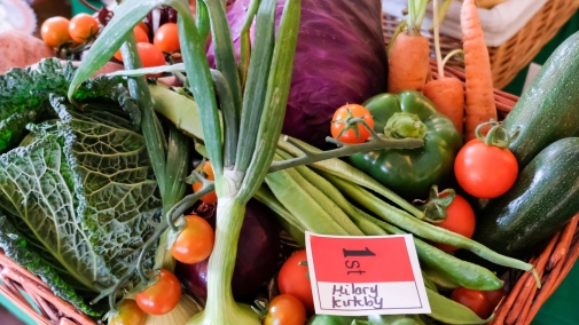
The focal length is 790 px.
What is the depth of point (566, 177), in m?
0.538
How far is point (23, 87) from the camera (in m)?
0.588
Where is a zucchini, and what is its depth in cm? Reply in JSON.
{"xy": [569, 90], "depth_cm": 57.8}
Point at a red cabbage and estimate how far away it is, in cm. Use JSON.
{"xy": [330, 37], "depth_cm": 64.1}
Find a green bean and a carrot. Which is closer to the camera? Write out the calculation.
Green bean: pixel (424, 227), depth ≈ 55.0 cm
Carrot: pixel (409, 30), depth ≈ 64.4 cm
Depths: 55.0 < 64.4
Closer to the camera: green bean
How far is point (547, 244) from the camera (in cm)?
57.7
